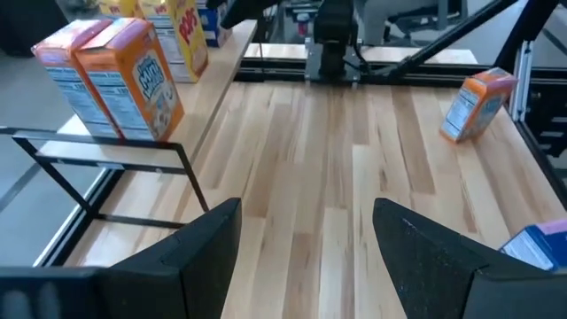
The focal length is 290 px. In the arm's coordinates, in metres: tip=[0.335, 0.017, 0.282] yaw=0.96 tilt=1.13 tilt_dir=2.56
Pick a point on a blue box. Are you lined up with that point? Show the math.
Blue box: at (536, 246)
Going straight down, the gripper lands: below the picture
Error right in the picture ~ 0.225 m
Error up in the picture ~ 0.073 m
Picture right, in the arm's axes = (cos(yaw), sin(yaw)) = (cos(0.96), sin(0.96)) = (0.574, 0.819)
Picture up, in the arm's axes = (-sin(yaw), cos(yaw)) = (-0.819, 0.574)
Move = error right * picture right + error up * picture up = 0.225 * (0.574, 0.819) + 0.073 * (-0.819, 0.574) = (0.069, 0.226) m
Goal = tip + move = (0.335, 0.017) + (0.069, 0.226) = (0.404, 0.243) m
Distance to move = sqrt(0.069**2 + 0.226**2) = 0.236 m
Lined up (within 0.02 m)? 0.236 >= 0.02, so no
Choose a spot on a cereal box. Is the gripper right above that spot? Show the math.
Cereal box: at (172, 14)
Going straight down, the gripper lands: below the picture
Error right in the picture ~ -0.155 m
Error up in the picture ~ 0.324 m
Picture right, in the arm's axes = (cos(yaw), sin(yaw)) = (cos(0.96), sin(0.96)) = (0.574, 0.819)
Picture up, in the arm's axes = (-sin(yaw), cos(yaw)) = (-0.819, 0.574)
Move = error right * picture right + error up * picture up = -0.155 * (0.574, 0.819) + 0.324 * (-0.819, 0.574) = (-0.354, 0.059) m
Goal = tip + move = (0.335, 0.017) + (-0.354, 0.059) = (-0.019, 0.076) m
Distance to move = sqrt((-0.354)**2 + 0.059**2) = 0.359 m
Lined up (within 0.02 m)? 0.359 >= 0.02, so no
